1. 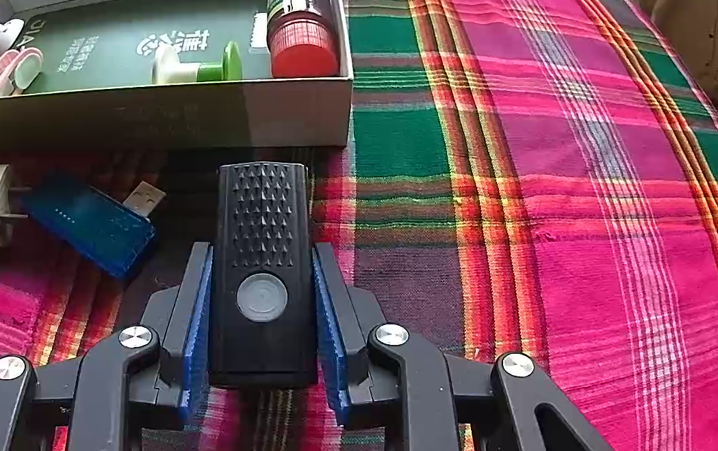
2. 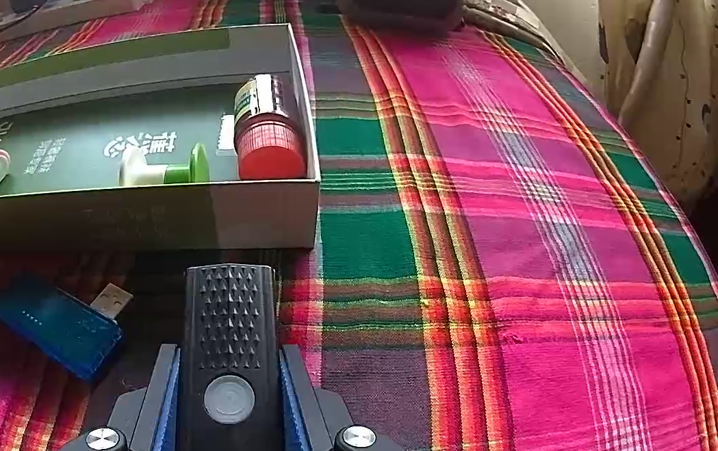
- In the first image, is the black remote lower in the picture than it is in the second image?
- No
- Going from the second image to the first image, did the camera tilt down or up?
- Down
